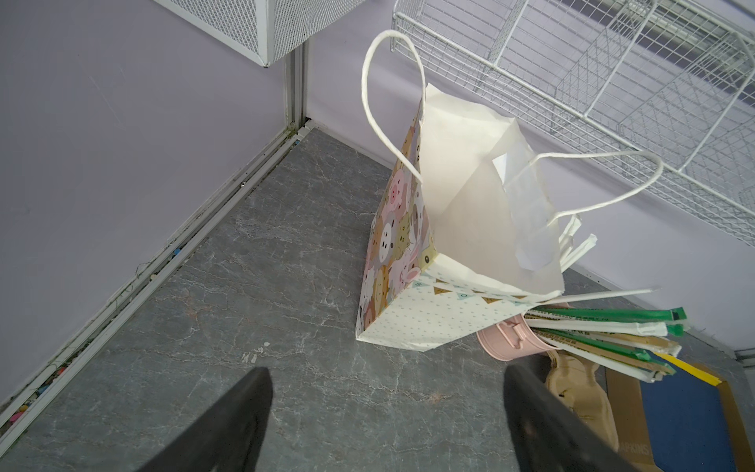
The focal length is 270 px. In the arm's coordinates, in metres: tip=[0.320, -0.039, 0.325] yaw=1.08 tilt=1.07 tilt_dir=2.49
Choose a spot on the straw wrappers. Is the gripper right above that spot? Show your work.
Straw wrappers: at (592, 327)
Where the gripper would land: (310, 412)
Gap right in the picture ~ 0.331 m
Gap up in the picture ~ 0.081 m
Picture right, in the arm's axes = (cos(yaw), sin(yaw)) = (cos(1.08), sin(1.08)) = (0.471, 0.882)
Picture up, in the arm's axes = (-sin(yaw), cos(yaw)) = (-0.882, 0.471)
Move = gap right * picture right + gap up * picture up = 0.331 * (0.471, 0.882) + 0.081 * (-0.882, 0.471) = (0.084, 0.330) m
Goal = tip + move = (0.320, -0.039) + (0.084, 0.330) = (0.404, 0.291) m
Length of the move = sqrt(0.084**2 + 0.330**2) = 0.341 m
Lined up (within 0.02 m)? 0.341 >= 0.02, so no
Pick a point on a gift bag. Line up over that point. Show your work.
Gift bag: at (429, 323)
Where the gripper would land: (310, 412)
Gap right in the picture ~ 0.110 m
Gap up in the picture ~ 0.076 m
Picture right, in the arm's axes = (cos(yaw), sin(yaw)) = (cos(1.08), sin(1.08)) = (0.471, 0.882)
Picture up, in the arm's axes = (-sin(yaw), cos(yaw)) = (-0.882, 0.471)
Move = gap right * picture right + gap up * picture up = 0.110 * (0.471, 0.882) + 0.076 * (-0.882, 0.471) = (-0.015, 0.133) m
Goal = tip + move = (0.320, -0.039) + (-0.015, 0.133) = (0.305, 0.094) m
Length of the move = sqrt((-0.015)**2 + 0.133**2) = 0.134 m
Lined up before moving (within 0.02 m)? 0.134 >= 0.02, so no
